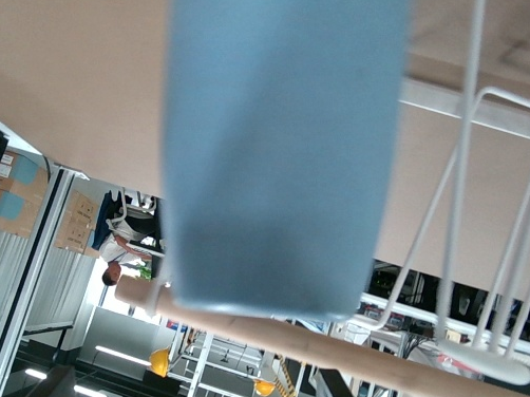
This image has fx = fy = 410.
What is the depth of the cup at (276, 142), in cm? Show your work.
True size ≈ 7.1 cm
Endpoints: (162, 132), (393, 153)
Size in the image = √((393 - 162)² + (153 - 132)²) = 232 px
Distance = focal length · true size / size in the image = 410 · 7.1 / 232 = 12.5 cm
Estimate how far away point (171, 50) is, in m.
0.132
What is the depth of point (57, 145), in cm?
71.3
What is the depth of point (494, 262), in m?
0.608
